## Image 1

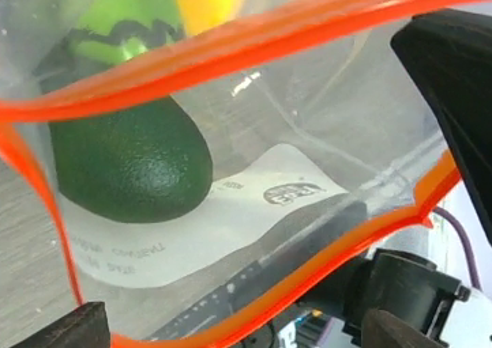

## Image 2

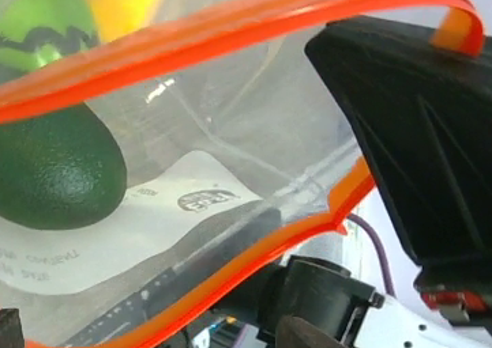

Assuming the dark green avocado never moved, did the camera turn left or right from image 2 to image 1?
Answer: left
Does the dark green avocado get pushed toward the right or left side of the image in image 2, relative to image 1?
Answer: left
